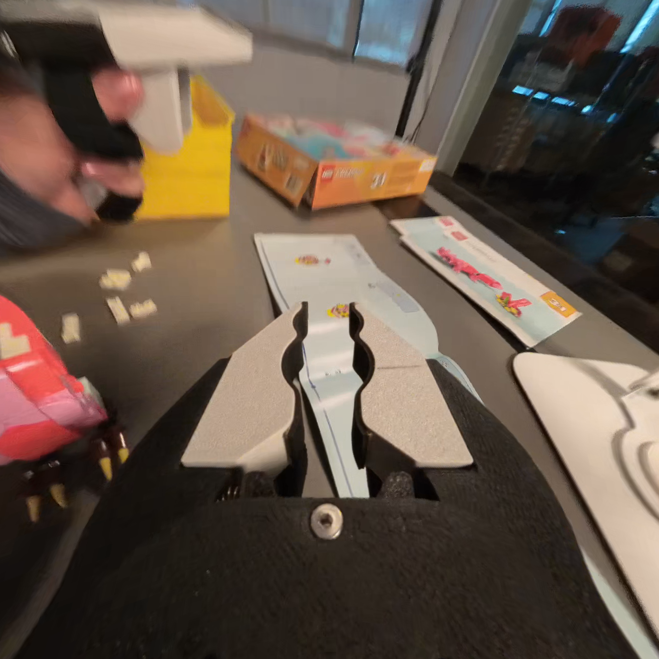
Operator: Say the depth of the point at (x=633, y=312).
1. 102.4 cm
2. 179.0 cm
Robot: 2. 179.0 cm
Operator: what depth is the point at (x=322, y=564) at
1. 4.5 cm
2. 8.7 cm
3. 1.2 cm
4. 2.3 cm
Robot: 1. 4.5 cm
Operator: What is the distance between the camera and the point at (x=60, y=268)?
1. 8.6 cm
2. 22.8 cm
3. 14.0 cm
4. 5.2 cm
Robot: 2. 22.8 cm
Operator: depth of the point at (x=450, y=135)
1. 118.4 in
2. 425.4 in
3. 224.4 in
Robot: 1. 118.4 in
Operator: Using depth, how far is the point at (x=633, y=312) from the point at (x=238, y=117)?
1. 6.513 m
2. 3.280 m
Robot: 2. 3.280 m
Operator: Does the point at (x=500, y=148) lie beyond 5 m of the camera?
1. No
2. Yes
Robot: 1. No
